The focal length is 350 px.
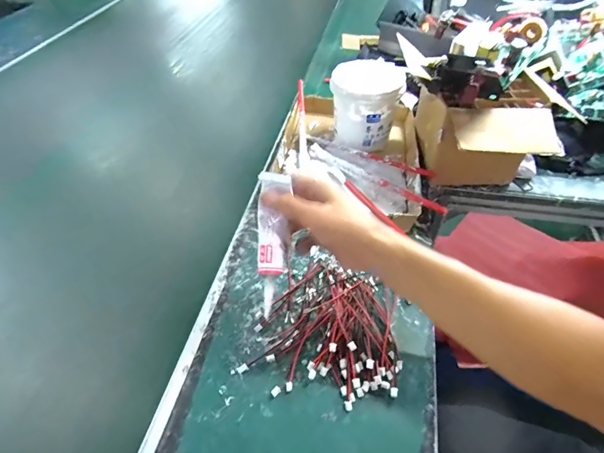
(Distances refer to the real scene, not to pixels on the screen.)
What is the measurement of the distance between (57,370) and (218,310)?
930 millimetres

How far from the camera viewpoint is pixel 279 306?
0.449m

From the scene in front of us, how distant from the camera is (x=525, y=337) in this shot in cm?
28.8

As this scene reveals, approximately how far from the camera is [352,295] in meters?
0.433

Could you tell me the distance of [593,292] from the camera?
959 millimetres

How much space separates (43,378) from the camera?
1042mm

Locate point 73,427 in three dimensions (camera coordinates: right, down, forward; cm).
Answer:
(-63.7, 56.2, 102.3)

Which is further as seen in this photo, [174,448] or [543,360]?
[174,448]

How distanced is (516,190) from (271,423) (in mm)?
503

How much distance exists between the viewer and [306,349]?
409 mm

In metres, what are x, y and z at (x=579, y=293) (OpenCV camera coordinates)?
(0.798, 0.192, 0.967)

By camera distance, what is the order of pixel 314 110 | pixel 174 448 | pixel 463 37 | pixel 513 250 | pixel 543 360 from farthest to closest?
pixel 513 250 > pixel 314 110 > pixel 463 37 > pixel 174 448 > pixel 543 360

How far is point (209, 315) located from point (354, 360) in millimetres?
190

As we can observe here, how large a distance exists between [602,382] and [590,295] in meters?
0.902

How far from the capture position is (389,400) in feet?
1.214

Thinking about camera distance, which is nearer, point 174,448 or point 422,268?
point 422,268

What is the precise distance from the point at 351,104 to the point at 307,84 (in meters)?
0.312

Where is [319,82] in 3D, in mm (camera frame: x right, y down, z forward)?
(43, -338, 824)

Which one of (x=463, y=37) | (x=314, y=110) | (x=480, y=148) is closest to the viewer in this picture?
(x=480, y=148)

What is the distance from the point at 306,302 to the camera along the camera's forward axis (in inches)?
17.57

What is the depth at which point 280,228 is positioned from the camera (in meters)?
0.345

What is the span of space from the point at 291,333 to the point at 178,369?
0.438 ft

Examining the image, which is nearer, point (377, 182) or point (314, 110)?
point (377, 182)
